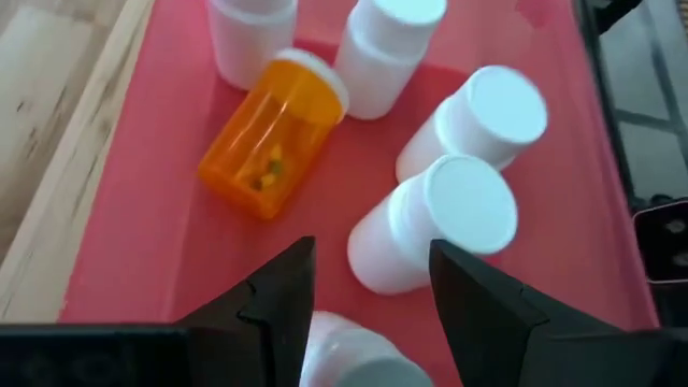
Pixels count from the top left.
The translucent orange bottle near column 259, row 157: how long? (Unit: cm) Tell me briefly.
Around 7.2 cm long.
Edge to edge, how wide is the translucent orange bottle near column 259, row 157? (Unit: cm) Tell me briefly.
Close to 3.9 cm.
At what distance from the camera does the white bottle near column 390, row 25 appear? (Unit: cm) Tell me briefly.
Its depth is about 14.0 cm.
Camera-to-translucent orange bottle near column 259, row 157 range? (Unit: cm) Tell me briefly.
Approximately 14.7 cm.
